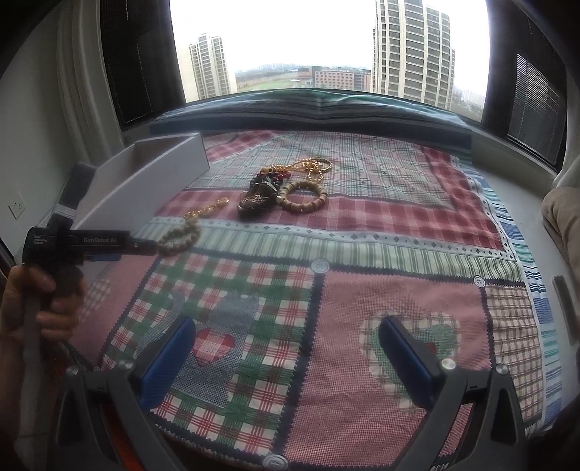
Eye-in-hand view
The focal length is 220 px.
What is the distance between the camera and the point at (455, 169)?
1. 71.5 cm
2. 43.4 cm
2. 43.4 cm
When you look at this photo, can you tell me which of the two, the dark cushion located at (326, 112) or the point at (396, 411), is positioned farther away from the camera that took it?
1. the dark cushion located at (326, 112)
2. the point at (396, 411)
1. the dark cushion located at (326, 112)
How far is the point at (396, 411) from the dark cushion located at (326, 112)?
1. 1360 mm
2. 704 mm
2. 704 mm
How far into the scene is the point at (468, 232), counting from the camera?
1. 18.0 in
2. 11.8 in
2. 11.8 in
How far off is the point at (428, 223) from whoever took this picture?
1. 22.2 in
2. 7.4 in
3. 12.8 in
3. 12.8 in
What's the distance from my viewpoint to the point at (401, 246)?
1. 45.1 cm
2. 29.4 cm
2. 29.4 cm
